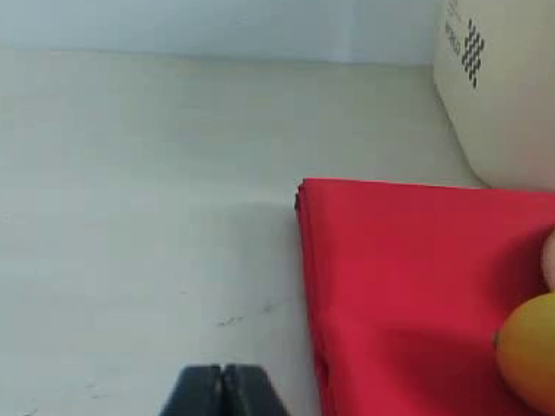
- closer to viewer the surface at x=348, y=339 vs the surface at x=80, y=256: The surface at x=348, y=339
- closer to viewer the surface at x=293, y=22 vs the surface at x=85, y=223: The surface at x=85, y=223
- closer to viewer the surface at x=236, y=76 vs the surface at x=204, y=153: The surface at x=204, y=153
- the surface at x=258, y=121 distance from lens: 577 millimetres
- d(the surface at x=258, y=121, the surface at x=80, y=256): 211 millimetres
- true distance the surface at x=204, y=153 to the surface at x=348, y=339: 230 millimetres
